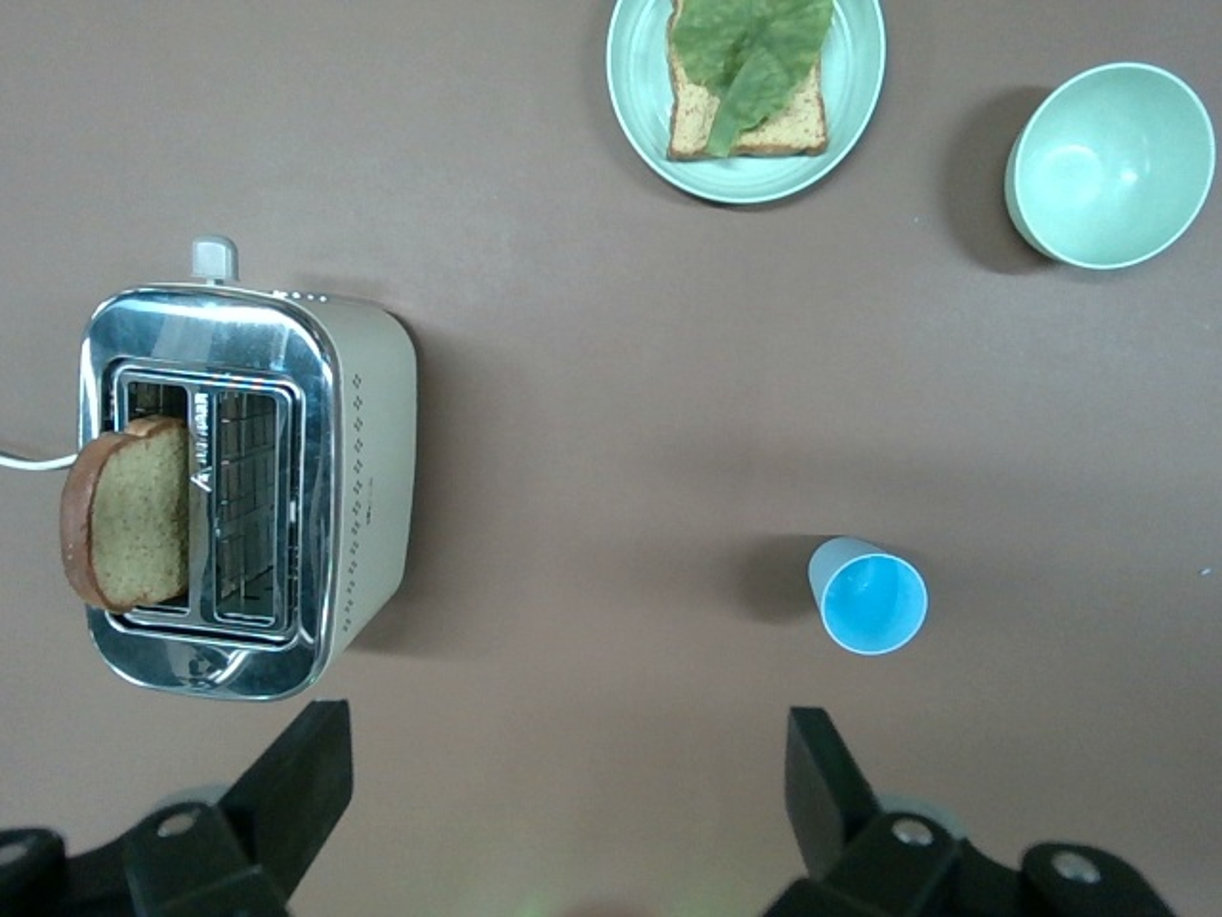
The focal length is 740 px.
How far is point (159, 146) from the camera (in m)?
0.571
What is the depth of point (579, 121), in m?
0.562
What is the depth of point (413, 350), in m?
0.585
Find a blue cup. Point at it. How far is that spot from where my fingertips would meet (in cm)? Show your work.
Where the fingertips would meet: pixel (570, 746), depth ≈ 16.4 cm
Blue cup: pixel (871, 597), depth ≈ 58.9 cm
Forward = object depth − fingertip depth = 58.9 − 16.4 = 42.5 cm
Right of the fingertips ≈ 21.4 cm
Down from the fingertips ≈ 4.2 cm
Total distance = √(forward² + right² + down²) = √(42.5² + 21.4² + 4.2²) = 47.8 cm
